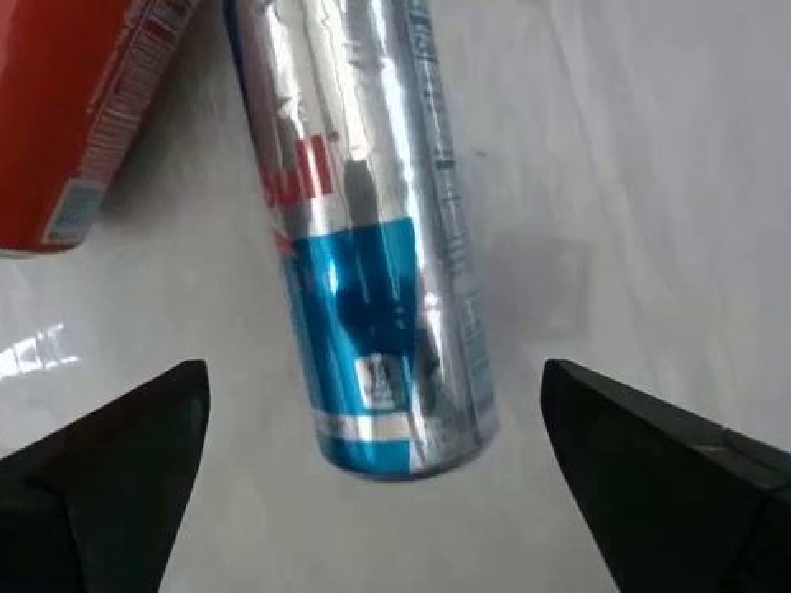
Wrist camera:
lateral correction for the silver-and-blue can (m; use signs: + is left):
0.002
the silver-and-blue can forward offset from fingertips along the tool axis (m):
0.031
